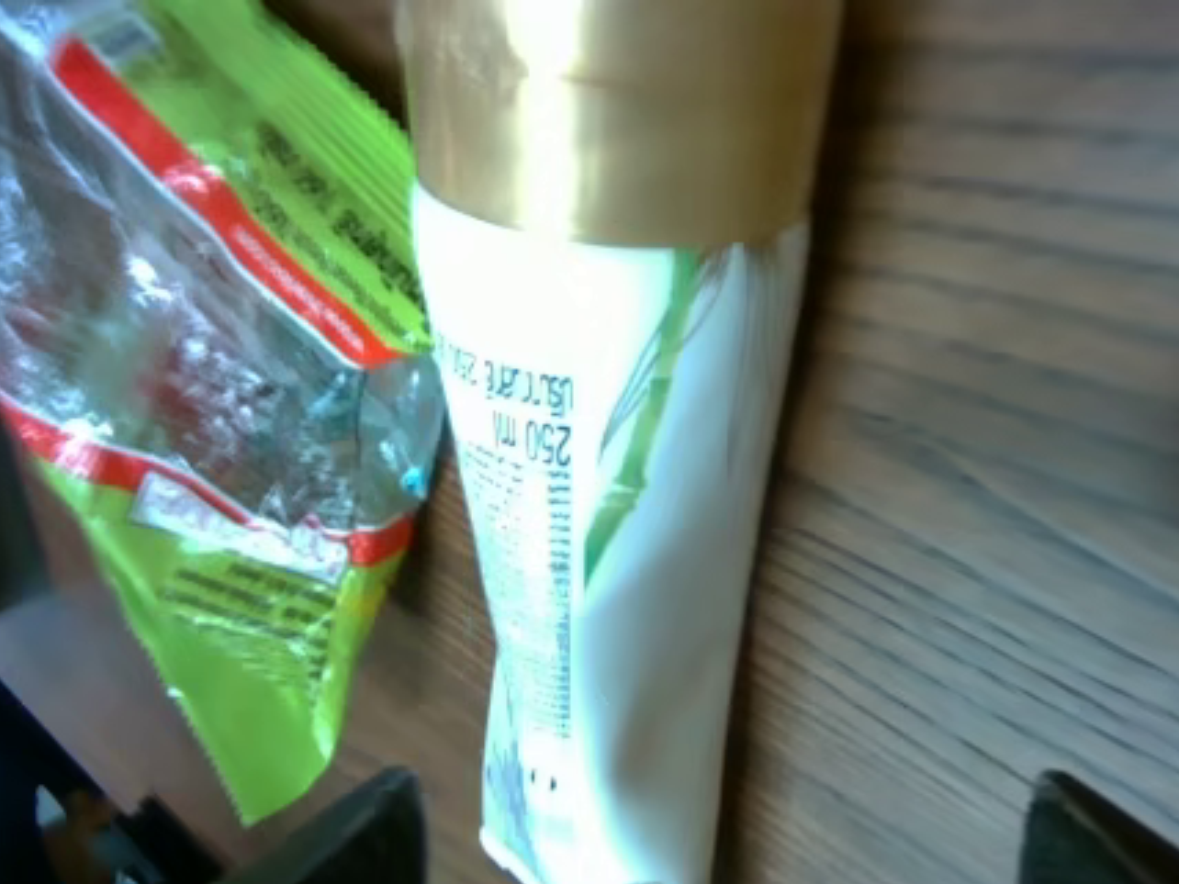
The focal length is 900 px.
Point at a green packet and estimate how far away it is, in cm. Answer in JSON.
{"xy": [172, 260], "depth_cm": 16.9}
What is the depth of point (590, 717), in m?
0.132
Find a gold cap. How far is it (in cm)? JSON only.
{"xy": [621, 114], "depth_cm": 8.9}
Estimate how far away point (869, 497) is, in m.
0.138
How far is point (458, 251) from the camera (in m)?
0.100
